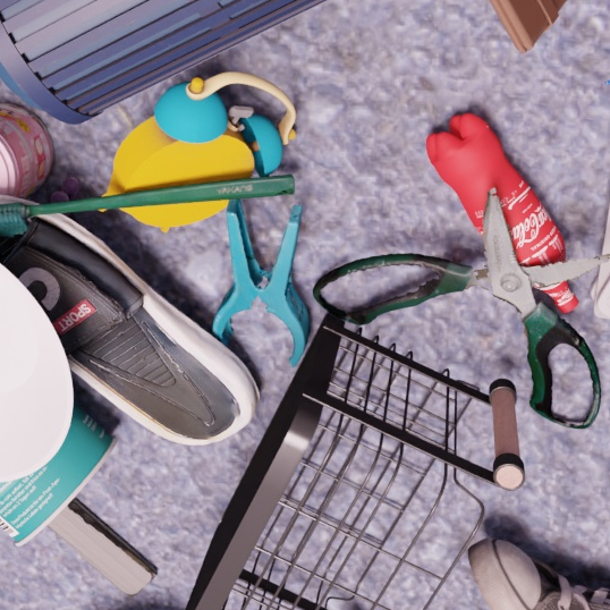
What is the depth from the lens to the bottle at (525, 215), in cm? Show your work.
Edges: (447, 127), (572, 311)
Real span parallel to the image plane ~ 13.8 cm
Span in the image = sqrt((572 - 447)**2 + (311 - 127)**2) = 222 px
Focal length ~ 1040 px
Depth = focal length * real span / span in the image = 1040 * 13.8 / 222 = 64.6 cm
